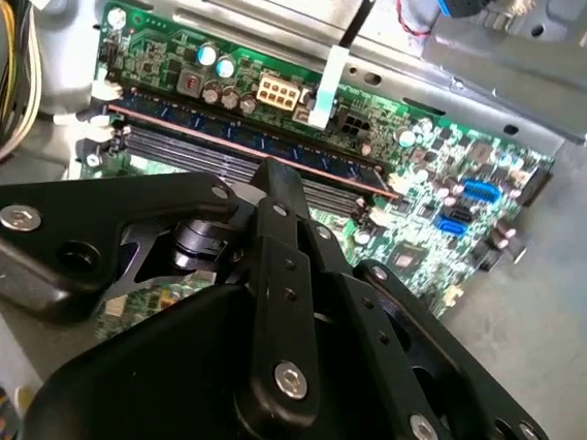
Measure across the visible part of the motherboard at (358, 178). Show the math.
Real size ≈ 24.9 cm
Endpoints: (95, 74), (522, 243)
Size in the image = √((522 − 95)² + (243 − 74)²) = 459 px
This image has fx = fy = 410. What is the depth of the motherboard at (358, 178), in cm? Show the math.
Depth = focal length × real size / size in the image = 410 × 24.9 / 459 = 22.2 cm
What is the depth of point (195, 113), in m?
0.187
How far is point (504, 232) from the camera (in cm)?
23.4
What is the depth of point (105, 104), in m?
0.184
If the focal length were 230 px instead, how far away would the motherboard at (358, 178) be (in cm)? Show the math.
Depth = focal length × real size / size in the image = 230 × 24.9 / 459 = 12.5 cm
